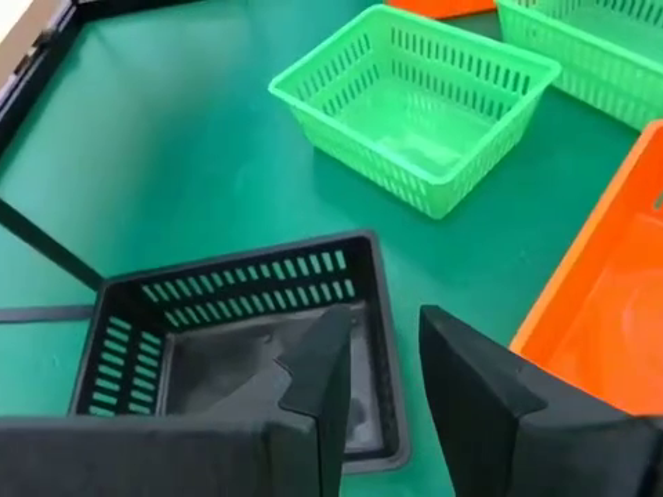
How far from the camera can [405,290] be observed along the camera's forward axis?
0.270 meters

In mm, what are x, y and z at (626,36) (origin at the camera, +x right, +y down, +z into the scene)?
(222, -160, 330)

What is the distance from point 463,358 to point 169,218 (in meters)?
0.313

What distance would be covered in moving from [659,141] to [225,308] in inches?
9.85

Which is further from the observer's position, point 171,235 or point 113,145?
point 113,145

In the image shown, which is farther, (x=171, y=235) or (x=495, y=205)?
(x=171, y=235)

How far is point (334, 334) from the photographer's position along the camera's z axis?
0.087 meters

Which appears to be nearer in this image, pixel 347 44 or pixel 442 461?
pixel 442 461

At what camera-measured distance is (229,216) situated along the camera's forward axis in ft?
1.100

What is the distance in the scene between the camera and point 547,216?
0.894ft

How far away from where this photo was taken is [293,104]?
11.44 inches

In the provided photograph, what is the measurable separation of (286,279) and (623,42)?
12.12 inches

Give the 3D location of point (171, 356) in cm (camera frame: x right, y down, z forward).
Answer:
(-9.8, 6.7, 27.6)

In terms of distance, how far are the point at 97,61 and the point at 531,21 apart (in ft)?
1.492

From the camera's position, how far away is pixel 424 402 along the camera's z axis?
23.4 cm

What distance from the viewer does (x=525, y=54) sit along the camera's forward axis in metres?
0.266

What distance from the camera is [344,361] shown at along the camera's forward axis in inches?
3.31
